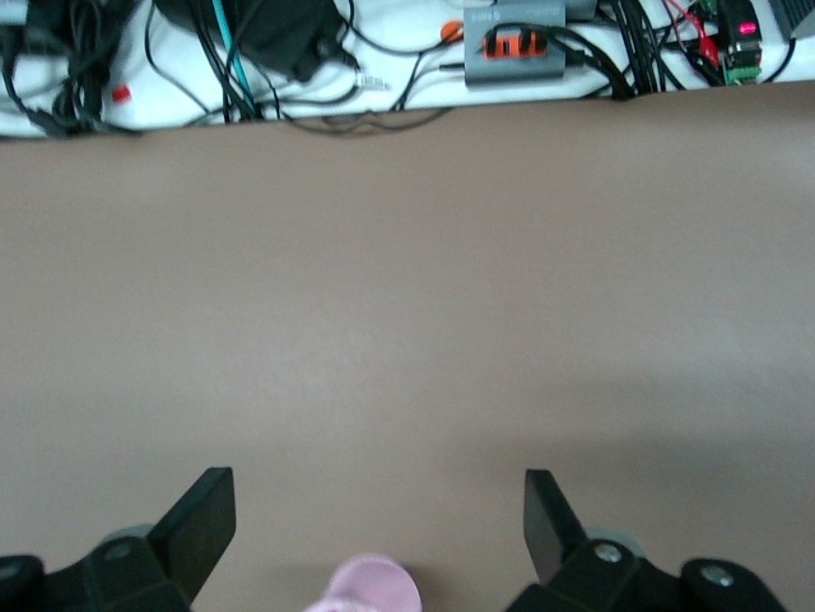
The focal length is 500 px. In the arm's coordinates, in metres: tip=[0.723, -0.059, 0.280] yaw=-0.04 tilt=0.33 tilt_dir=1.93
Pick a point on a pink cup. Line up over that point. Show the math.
Pink cup: pixel (369, 583)
Where the gripper would land: (443, 448)
Error right in the image ≈ -0.055 m
Error up in the image ≈ -0.097 m
Image right, in the arm's axes = (cos(yaw), sin(yaw)) = (cos(-0.04), sin(-0.04)) = (0.999, -0.040)
Image up, in the arm's axes = (-sin(yaw), cos(yaw)) = (0.040, 0.999)
Move = error right × image right + error up × image up = -0.055 × (0.999, -0.040) + (-0.097) × (0.040, 0.999) = (-0.059, -0.095) m
Target = tip + move = (0.723, -0.059) + (-0.059, -0.095) = (0.664, -0.154) m
Length of the move = √((-0.059)² + (-0.095)²) = 0.112 m
Lined up to begin with (within 0.02 m)? 0.112 ≥ 0.02, so no
